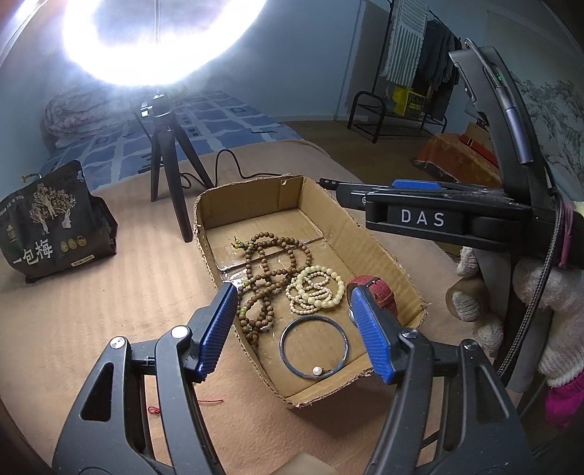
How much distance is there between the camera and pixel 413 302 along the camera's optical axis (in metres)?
0.202

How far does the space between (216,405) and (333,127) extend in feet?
6.419

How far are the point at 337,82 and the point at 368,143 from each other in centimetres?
66.8

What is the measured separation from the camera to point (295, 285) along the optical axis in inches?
9.99

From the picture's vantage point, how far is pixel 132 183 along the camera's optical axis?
14.61 inches

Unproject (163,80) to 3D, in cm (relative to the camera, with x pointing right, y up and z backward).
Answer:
(-15.3, 17.7, -18.9)

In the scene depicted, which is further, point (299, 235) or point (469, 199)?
point (299, 235)

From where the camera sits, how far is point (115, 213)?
308mm

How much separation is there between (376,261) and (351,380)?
5.83 inches

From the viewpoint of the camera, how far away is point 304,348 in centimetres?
20.3

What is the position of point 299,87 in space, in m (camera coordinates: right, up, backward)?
(0.058, 1.156, -1.561)

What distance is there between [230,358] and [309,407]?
91mm

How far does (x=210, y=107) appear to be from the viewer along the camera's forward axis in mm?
850

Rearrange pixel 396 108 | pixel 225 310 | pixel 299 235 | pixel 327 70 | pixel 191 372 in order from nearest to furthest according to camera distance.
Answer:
pixel 191 372, pixel 225 310, pixel 299 235, pixel 327 70, pixel 396 108

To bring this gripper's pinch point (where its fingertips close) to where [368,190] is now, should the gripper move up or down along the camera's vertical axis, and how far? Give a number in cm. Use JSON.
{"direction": "up", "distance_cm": 6.0}

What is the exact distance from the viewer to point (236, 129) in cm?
64.7

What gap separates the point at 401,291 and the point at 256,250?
0.181 metres

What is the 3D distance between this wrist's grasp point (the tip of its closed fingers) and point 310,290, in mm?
135

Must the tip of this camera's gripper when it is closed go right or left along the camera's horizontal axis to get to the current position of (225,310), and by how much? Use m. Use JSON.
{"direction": "left", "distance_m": 0.031}

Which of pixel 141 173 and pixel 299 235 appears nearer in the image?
pixel 299 235

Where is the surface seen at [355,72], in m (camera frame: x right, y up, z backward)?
(0.584, 1.464, -1.650)

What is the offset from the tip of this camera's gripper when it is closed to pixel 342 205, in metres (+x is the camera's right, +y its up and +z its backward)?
(0.038, 0.054, -0.034)

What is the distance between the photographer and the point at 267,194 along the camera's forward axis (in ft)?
1.062

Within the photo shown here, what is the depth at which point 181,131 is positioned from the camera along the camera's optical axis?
0.864 ft

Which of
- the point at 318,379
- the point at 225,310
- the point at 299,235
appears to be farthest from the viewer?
the point at 299,235

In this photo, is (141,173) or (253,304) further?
(141,173)

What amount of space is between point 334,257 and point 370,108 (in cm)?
177.6
